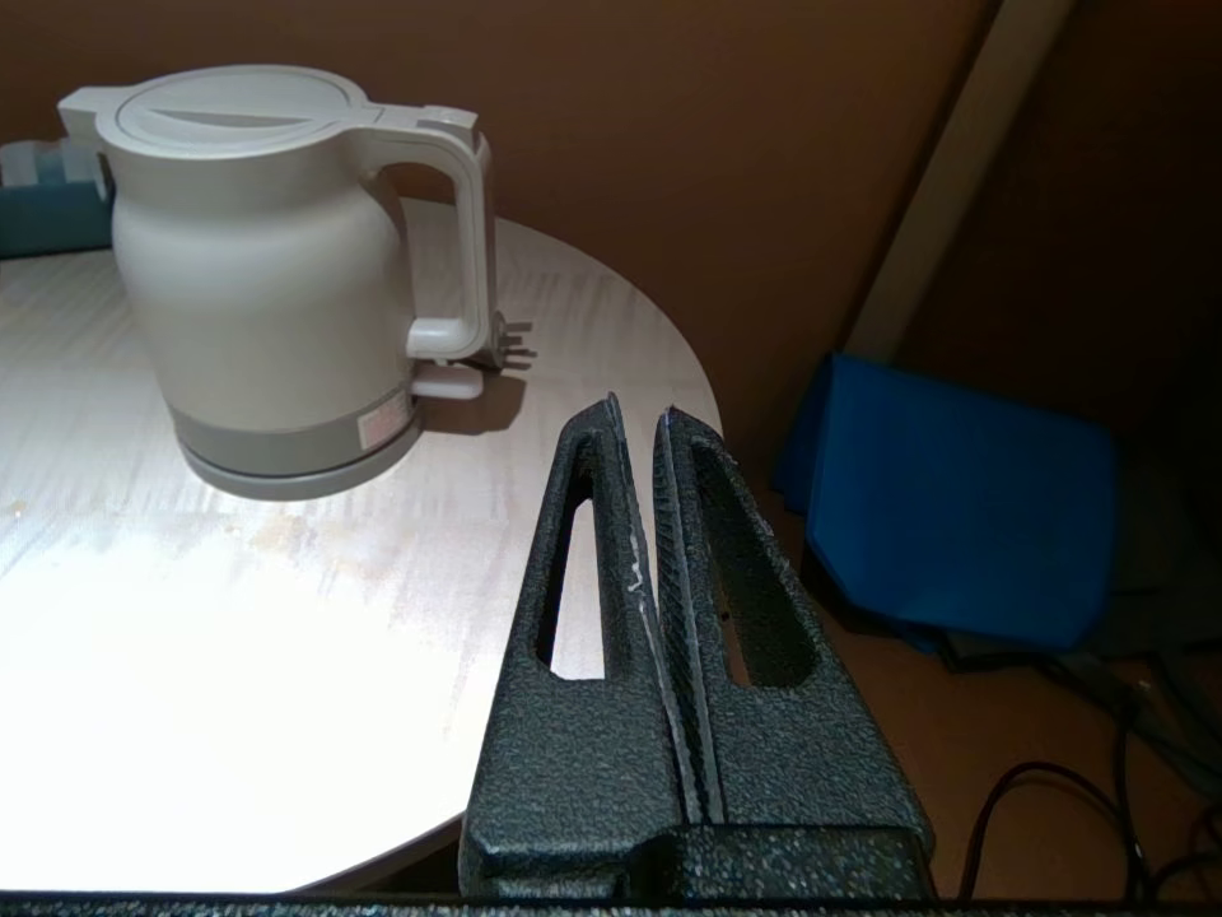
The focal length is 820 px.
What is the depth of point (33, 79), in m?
0.617
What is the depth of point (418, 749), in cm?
31.8
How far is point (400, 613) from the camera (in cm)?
36.7
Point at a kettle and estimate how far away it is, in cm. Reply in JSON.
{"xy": [276, 268], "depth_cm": 34.6}
